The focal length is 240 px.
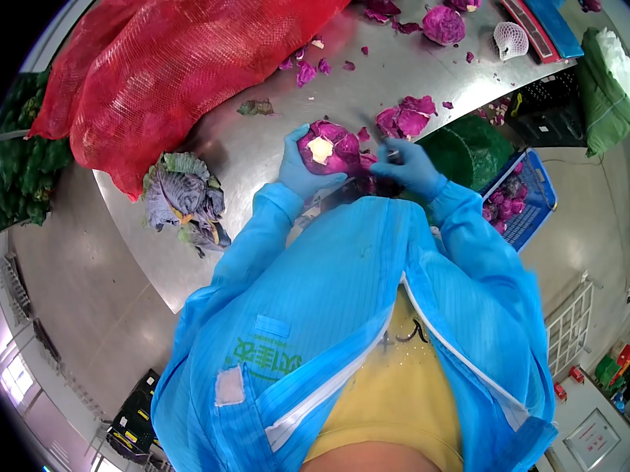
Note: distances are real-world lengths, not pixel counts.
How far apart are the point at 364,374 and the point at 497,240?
334mm

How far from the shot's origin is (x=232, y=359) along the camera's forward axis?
0.166 metres

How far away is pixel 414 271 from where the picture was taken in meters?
0.192

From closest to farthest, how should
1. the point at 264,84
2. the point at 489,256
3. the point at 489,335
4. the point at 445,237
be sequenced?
the point at 489,335
the point at 489,256
the point at 445,237
the point at 264,84

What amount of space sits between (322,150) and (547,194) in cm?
156.4

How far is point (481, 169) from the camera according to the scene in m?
0.969

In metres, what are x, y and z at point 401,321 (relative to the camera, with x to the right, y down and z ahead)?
(0.072, 0.072, 0.185)

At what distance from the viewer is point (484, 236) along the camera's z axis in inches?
13.15

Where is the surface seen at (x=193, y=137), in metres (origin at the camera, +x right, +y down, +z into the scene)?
(-0.350, -0.280, 0.588)

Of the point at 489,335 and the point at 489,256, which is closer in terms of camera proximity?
the point at 489,335

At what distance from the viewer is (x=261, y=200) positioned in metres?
0.456

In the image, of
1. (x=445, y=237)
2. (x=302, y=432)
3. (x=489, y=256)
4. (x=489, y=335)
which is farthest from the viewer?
(x=445, y=237)

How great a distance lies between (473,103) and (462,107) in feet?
0.137

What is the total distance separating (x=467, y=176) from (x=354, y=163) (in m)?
0.483

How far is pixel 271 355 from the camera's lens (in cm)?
17.1

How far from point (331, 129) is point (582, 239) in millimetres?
2686

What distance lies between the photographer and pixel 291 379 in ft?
0.456

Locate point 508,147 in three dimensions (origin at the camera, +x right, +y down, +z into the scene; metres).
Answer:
(1.087, -0.542, 1.008)

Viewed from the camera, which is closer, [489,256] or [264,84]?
[489,256]

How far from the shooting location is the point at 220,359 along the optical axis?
6.48 inches

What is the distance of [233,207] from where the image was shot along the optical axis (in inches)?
24.12

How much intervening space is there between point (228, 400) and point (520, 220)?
6.117 feet

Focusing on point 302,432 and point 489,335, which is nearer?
point 302,432
